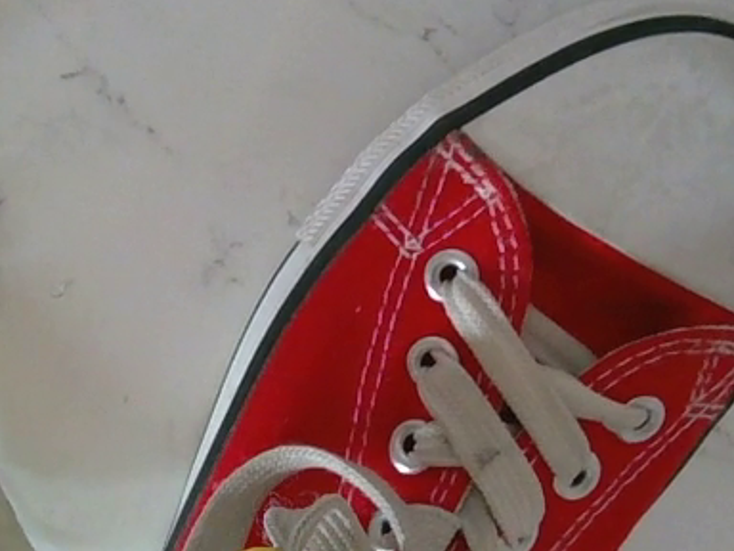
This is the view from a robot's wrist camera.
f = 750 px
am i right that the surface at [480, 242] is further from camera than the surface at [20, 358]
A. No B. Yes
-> A. No
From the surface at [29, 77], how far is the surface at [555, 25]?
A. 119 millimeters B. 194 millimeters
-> A. 119 millimeters
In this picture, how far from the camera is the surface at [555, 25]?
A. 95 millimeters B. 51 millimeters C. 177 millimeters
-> C. 177 millimeters
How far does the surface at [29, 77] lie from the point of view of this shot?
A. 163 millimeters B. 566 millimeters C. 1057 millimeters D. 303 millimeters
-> A. 163 millimeters
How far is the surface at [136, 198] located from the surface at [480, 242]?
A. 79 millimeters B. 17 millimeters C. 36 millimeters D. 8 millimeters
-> A. 79 millimeters
